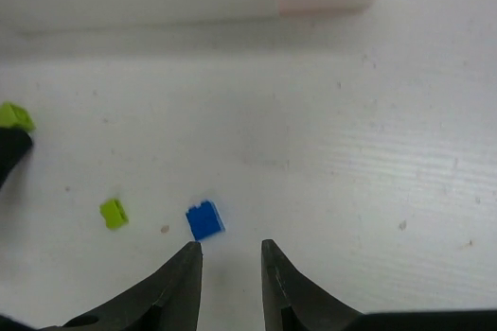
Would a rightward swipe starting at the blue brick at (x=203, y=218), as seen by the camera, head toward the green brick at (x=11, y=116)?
No.
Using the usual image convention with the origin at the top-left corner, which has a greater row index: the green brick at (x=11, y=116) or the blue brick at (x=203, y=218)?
The blue brick.
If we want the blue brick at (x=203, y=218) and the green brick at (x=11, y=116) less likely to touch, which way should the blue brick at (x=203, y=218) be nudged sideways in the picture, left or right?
Right.
